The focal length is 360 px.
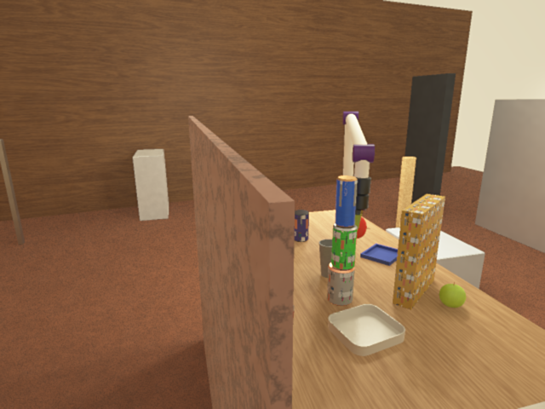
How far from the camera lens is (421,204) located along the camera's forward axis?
101.1 centimetres

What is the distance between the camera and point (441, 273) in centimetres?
122.3

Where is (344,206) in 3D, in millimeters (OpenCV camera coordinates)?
(191, 6, 960)

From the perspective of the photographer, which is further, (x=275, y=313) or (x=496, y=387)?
(x=496, y=387)

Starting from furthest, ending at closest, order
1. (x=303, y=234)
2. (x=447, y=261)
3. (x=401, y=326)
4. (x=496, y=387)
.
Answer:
(x=447, y=261) → (x=303, y=234) → (x=401, y=326) → (x=496, y=387)

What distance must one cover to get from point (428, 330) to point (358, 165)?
1.579 ft

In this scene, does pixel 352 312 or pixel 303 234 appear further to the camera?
pixel 303 234

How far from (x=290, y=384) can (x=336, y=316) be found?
2.187 feet

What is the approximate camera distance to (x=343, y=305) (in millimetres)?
1028

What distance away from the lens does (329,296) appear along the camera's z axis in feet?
3.42

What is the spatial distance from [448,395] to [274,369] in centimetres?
58.6

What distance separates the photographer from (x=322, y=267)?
1192 mm

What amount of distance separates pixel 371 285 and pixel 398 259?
0.588ft

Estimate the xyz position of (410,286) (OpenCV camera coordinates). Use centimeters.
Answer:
(38.0, 22.6, 99.5)

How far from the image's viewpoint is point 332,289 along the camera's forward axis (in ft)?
3.37

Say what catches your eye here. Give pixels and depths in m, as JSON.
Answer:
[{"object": "can", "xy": [340, 285], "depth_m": 1.011}, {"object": "tray", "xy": [381, 254], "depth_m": 1.364}]

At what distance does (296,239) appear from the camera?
149.0cm

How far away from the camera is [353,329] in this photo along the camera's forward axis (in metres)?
0.92
